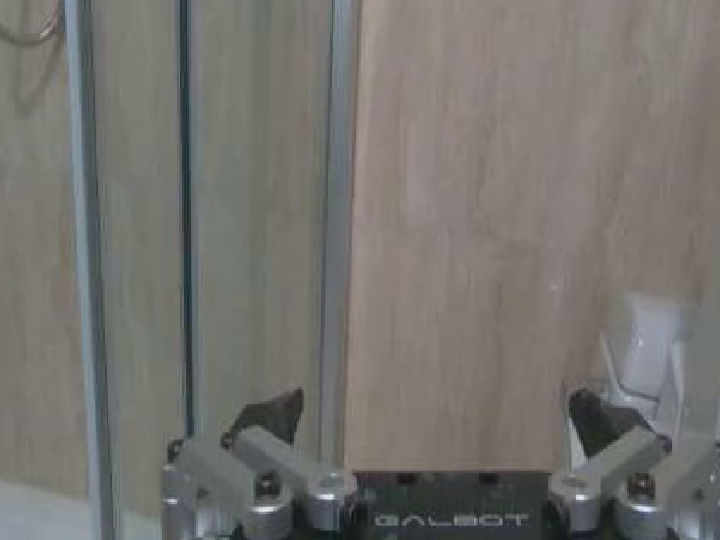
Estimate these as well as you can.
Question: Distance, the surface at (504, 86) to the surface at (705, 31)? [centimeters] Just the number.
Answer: 25.8

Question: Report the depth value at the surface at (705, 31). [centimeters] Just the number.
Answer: 65.7

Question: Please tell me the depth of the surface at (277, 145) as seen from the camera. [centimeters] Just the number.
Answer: 62.8

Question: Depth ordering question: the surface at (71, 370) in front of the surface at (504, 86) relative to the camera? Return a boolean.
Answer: False

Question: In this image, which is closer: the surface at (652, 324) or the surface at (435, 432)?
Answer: surface at (652, 324)

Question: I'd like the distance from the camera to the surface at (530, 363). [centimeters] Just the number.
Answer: 76.4

